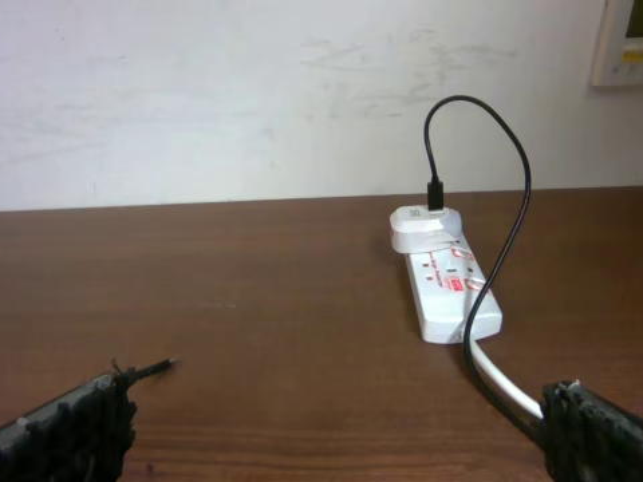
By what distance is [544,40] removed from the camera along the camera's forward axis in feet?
1.687

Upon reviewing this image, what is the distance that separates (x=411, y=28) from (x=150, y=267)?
414 mm

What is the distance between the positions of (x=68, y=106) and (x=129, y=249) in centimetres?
22.1

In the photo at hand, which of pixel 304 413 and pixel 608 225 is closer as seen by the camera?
pixel 304 413

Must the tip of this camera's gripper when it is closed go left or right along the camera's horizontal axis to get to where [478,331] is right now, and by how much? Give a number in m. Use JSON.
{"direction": "right", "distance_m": 0.123}

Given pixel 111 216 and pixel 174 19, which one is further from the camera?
pixel 111 216

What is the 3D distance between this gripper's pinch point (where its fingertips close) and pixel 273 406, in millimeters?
233

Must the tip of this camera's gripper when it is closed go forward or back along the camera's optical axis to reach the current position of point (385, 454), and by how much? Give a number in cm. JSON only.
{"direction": "forward", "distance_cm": 17.5}

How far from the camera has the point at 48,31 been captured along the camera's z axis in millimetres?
541

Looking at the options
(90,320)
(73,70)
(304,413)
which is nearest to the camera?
(304,413)

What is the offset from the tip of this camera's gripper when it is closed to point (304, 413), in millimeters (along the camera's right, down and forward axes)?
(-15, 85, 208)

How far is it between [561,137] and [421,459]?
48.8 centimetres

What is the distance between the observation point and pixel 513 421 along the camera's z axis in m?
0.282

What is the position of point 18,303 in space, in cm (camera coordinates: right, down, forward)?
(-30.7, 6.3, 45.0)

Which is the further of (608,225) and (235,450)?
(608,225)

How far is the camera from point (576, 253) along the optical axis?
1.495 ft

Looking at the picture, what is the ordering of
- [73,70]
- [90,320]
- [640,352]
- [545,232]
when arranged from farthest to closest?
[73,70], [545,232], [90,320], [640,352]

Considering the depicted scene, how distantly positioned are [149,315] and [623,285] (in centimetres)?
45.1

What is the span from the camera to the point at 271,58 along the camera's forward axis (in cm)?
54.2

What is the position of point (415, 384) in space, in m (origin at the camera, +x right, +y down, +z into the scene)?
(0.069, 0.106, 0.316)

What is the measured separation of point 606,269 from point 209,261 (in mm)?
419

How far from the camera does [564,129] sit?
565mm

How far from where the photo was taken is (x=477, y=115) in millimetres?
563

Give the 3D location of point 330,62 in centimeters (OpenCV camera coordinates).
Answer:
(1.1, -22.3, 54.1)

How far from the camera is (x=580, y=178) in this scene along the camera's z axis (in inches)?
23.49

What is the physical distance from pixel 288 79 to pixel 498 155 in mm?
301

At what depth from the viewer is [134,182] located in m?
0.633
